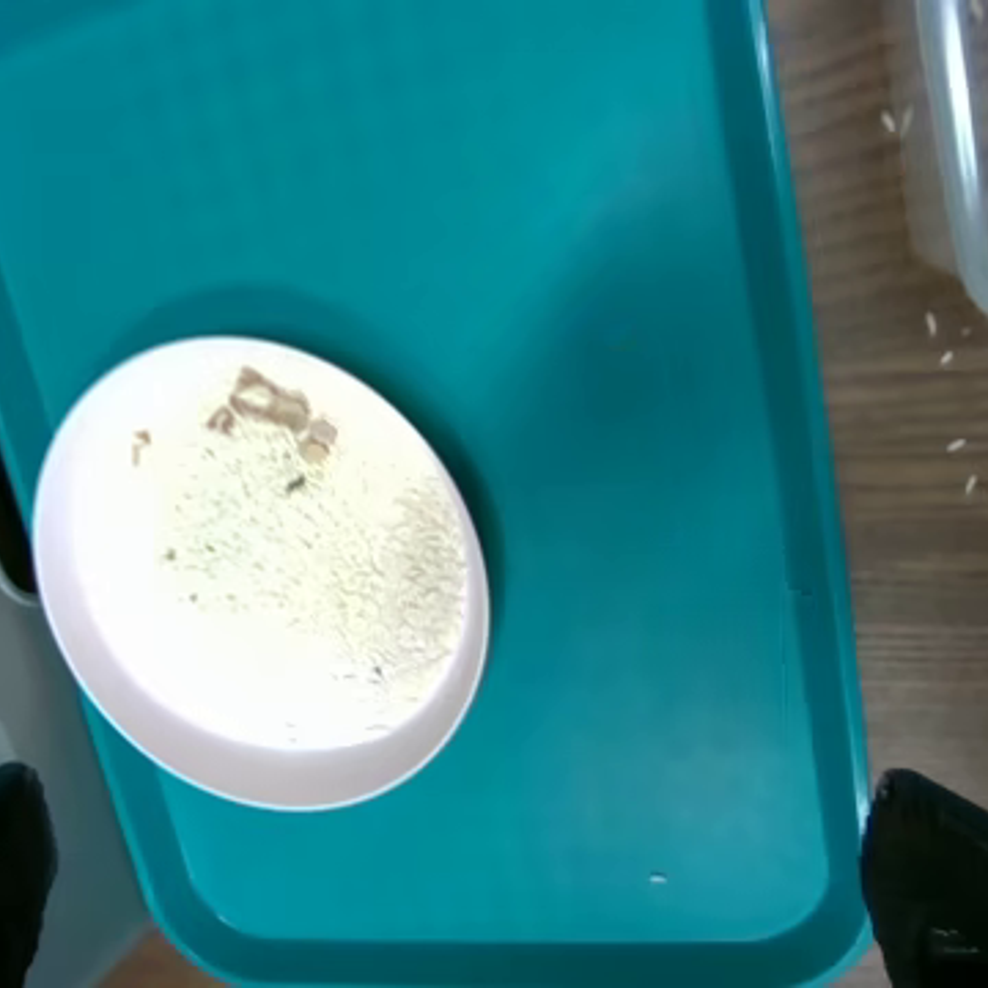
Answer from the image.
Q: Sliding the camera sideways to centre the white dish at [111, 632], which way should it move, left or right? Format: JSON
A: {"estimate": "left"}
Q: Starting at the middle of the photo, does the path to the white dish at [111, 632] head away from or towards the left border? Format: JSON
A: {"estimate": "towards"}
